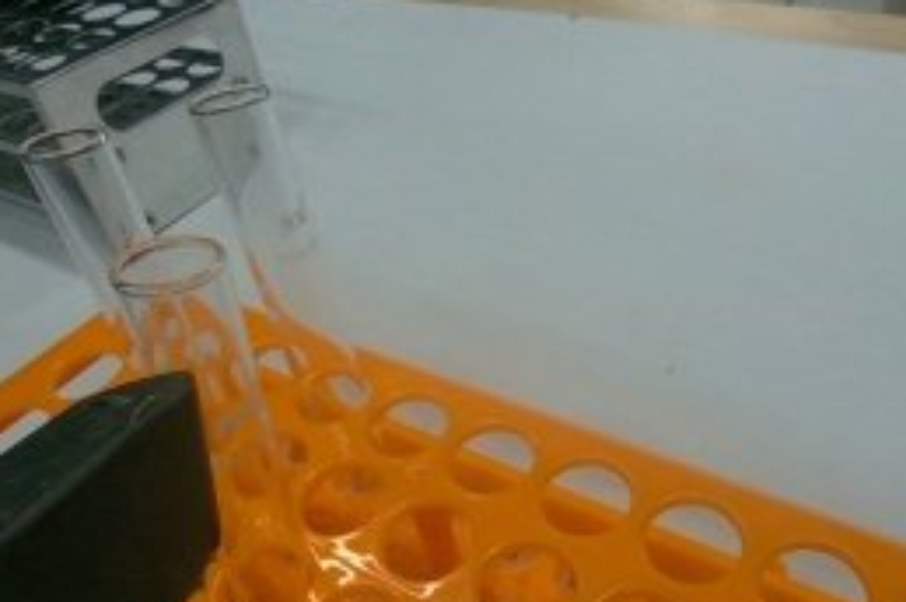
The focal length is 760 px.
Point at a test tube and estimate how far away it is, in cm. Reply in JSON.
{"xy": [236, 120], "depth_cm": 13.6}
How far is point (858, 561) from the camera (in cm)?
13.3
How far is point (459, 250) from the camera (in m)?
0.300
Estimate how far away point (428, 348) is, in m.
0.261
